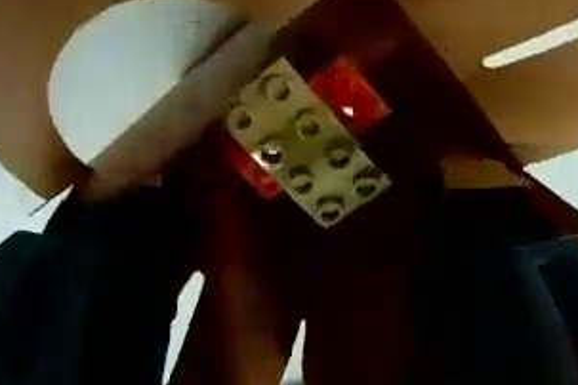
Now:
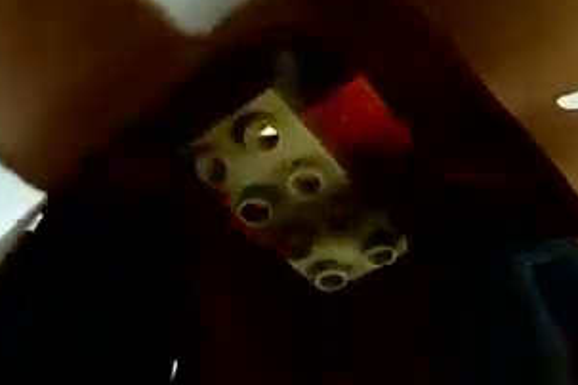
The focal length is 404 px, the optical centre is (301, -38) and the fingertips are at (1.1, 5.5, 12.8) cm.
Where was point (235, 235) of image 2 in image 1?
[249, 189]
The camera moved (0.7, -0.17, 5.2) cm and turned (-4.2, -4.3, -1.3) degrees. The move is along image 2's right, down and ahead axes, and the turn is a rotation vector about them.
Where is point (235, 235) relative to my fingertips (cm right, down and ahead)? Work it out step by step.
Match in image 1: (249, 189)
Lens distortion: too large to triangulate
Depth by eye ≈ 9.2 cm
Right of the camera ≈ -1.8 cm
Down from the camera ≈ 7.6 cm
Offset = (right, down, depth) − fingertips = (-1.8, 7.6, 9.2) − (1.1, 5.5, 12.8) = (-2.9, 2.1, -3.6) cm
Is that point where the fingertips would close? no
